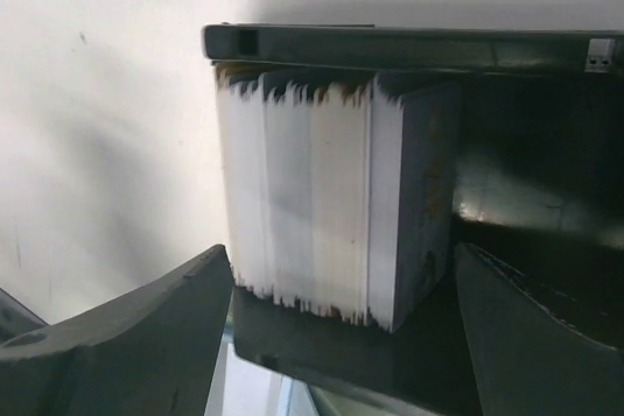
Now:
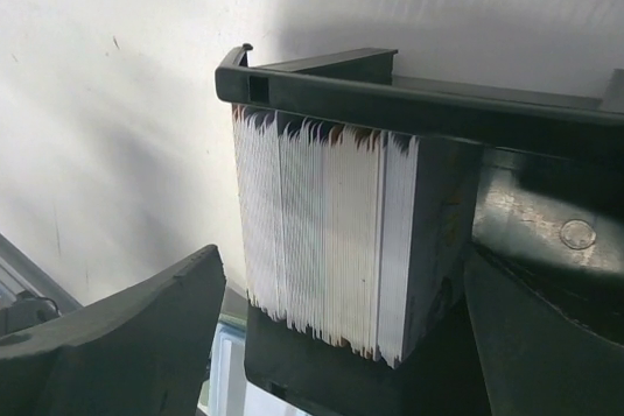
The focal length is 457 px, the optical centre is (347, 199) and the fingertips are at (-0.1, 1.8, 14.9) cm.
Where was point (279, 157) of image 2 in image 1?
[264, 123]
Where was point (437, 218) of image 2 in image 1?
[420, 187]
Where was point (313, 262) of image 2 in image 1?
[300, 228]
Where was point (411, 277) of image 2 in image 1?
[400, 238]
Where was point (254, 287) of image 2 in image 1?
[240, 265]
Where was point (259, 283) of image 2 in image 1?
[245, 260]
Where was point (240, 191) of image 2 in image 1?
[225, 163]
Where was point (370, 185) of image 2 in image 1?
[357, 141]
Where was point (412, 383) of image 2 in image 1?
[404, 345]
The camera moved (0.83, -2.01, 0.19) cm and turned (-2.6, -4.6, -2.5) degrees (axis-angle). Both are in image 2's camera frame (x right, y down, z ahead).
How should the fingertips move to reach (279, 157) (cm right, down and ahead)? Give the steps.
Match in image 1: (264, 123)
Lens distortion: small
Without the rotation = (264, 123) rotated by (2.6, 4.6, 2.5) degrees = (305, 100)
Shift in y = 100 - 157 = -57 px
Pixels from centre = 100 - 199 = -99 px
Depth = (focal length × move down - pixels from centre × move ahead) / shift = (457 × (-2.01) - (-99) × 0.19) / (-57) = (-918.57 - (-18.81)) / (-57) = -899.76 / (-57) = 15.8 cm
Right of the camera = (x - centre x) × depth / focal length = (279 - 347) × 15.8 / 457 = -2.4 cm
Down from the camera = (y - centre y) × depth / focal length = (157 - 199) × 15.8 / 457 = -1.5 cm
From the fingertips = (right, down, depth) - fingertips = (-2.4, -1.5, 15.8) - (-0.1, 1.8, 14.9) = (-2.3, -3.3, 0.9) cm
Between the fingers? no
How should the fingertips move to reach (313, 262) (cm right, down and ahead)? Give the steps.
Match in image 1: (300, 228)
Lens distortion: small
Without the rotation = (300, 228) rotated by (2.6, 4.6, 2.5) degrees = (336, 206)
Shift in y = 206 - 262 = -56 px
Pixels from centre = 206 - 199 = 7 px
Depth = (focal length × move down - pixels from centre × move ahead) / shift = (457 × (-2.01) - 7 × 0.19) / (-56) = (-918.57 - 1.33) / (-56) = -919.9 / (-56) = 16.4 cm
Right of the camera = (x - centre x) × depth / focal length = (313 - 347) × 16.4 / 457 = -1.2 cm
Down from the camera = (y - centre y) × depth / focal length = (262 - 199) × 16.4 / 457 = 2.3 cm
From the fingertips = (right, down, depth) - fingertips = (-1.2, 2.3, 16.4) - (-0.1, 1.8, 14.9) = (-1.1, 0.5, 1.5) cm
Between the fingers? maybe
